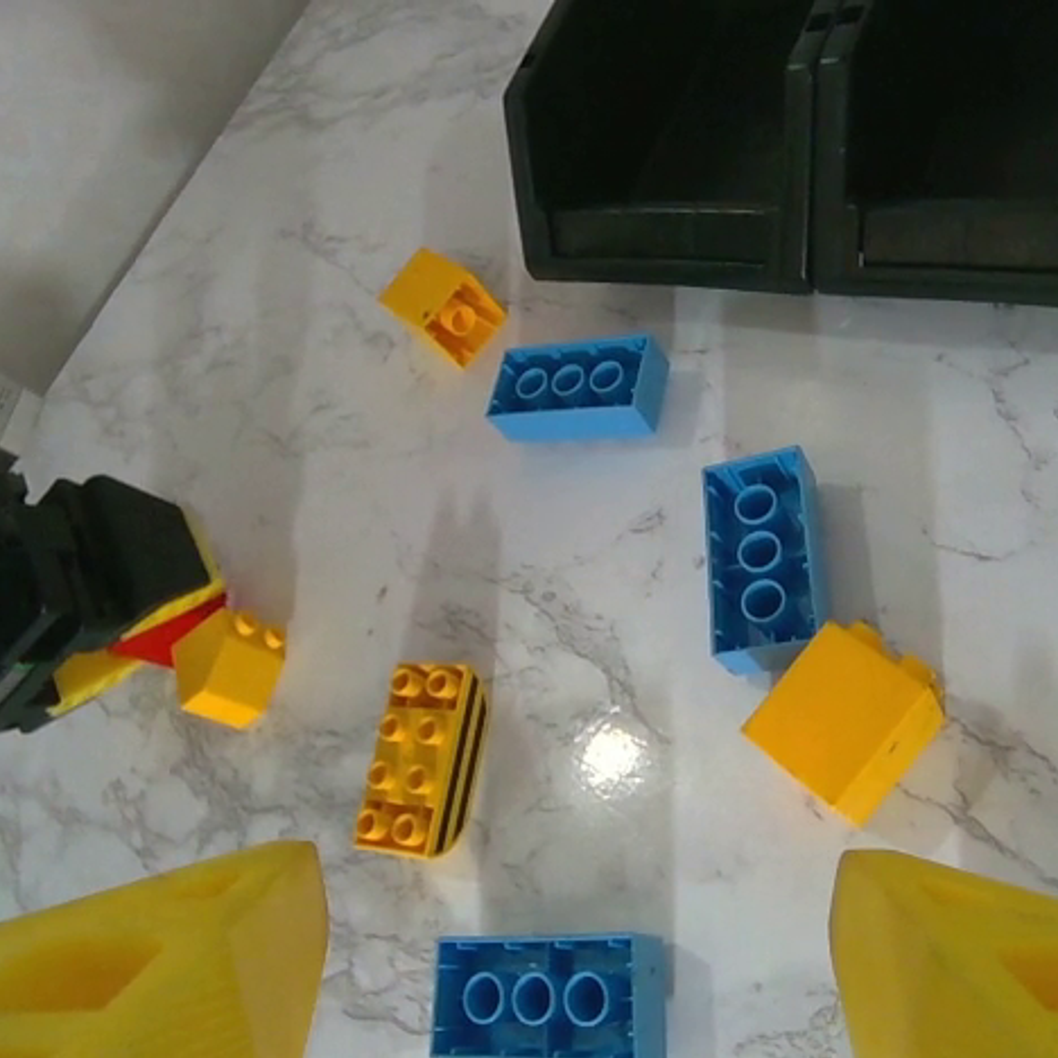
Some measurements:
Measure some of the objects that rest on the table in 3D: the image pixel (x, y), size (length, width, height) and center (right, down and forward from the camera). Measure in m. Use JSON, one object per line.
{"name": "blue toy brick", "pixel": [595, 389], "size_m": [0.069, 0.038, 0.024], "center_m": [0.019, -0.050, 0.337]}

